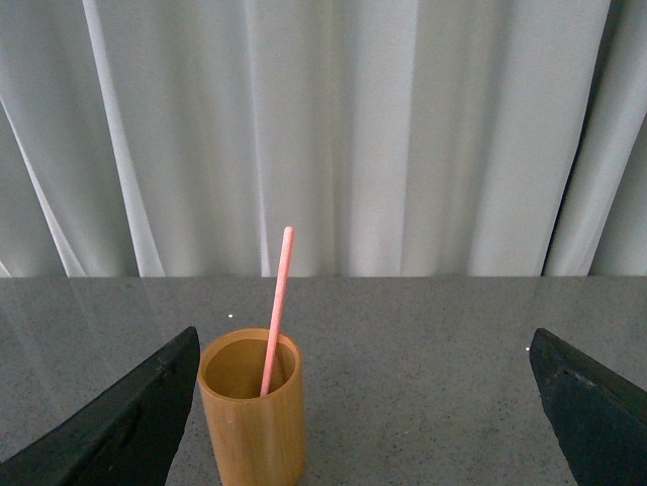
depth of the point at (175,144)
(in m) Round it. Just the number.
0.55
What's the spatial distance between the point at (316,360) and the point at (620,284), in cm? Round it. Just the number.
49
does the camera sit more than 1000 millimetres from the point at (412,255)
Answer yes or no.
No
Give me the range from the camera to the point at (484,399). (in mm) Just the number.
435
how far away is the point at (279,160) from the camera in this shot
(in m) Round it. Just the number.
0.55
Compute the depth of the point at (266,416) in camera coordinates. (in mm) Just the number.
291
